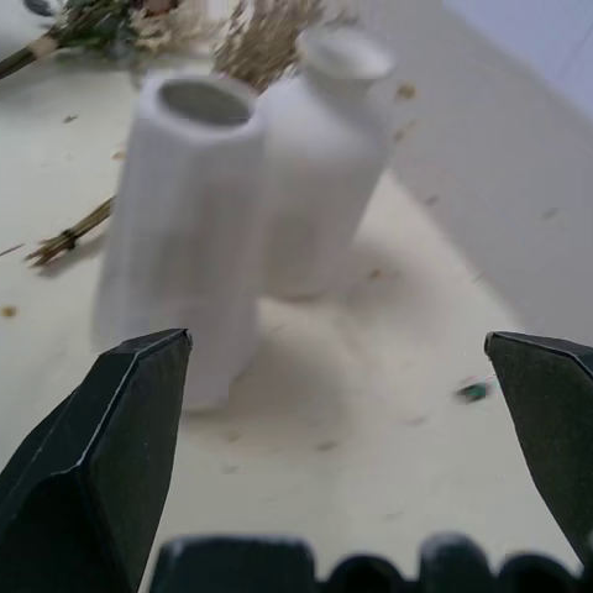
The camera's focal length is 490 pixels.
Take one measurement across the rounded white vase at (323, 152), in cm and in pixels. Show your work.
Physical size ≈ 14.5 cm
Edge pixels: (316, 295), (330, 28)
Size in the image = √((330 - 316)² + (295 - 28)²) = 267 px
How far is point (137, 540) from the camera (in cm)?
6.9
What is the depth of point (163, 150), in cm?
14.8
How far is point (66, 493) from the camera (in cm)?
5.8
